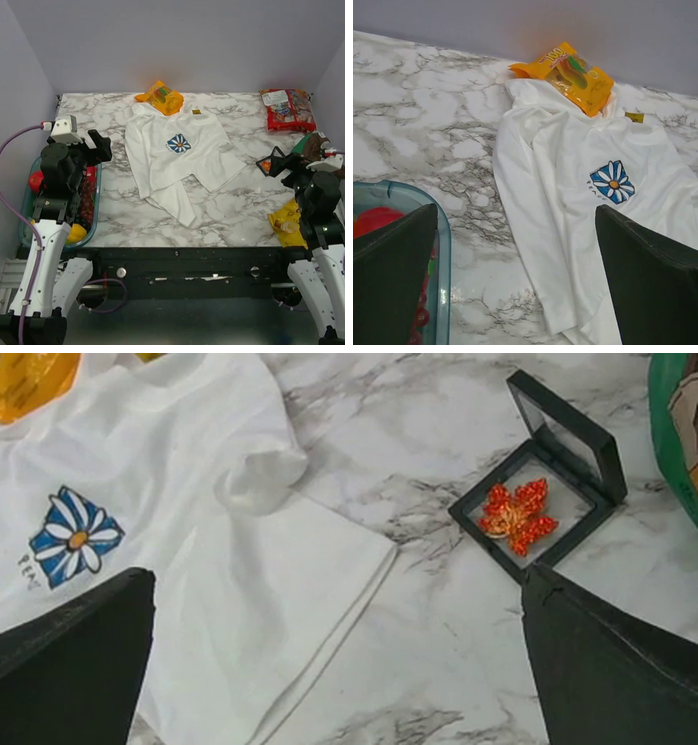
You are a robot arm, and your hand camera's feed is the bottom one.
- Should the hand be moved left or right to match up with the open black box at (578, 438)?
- Right.
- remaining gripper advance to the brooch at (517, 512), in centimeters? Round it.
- 15 cm.
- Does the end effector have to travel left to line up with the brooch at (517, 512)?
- No.
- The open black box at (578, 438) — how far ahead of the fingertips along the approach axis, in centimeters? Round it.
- 15 cm.
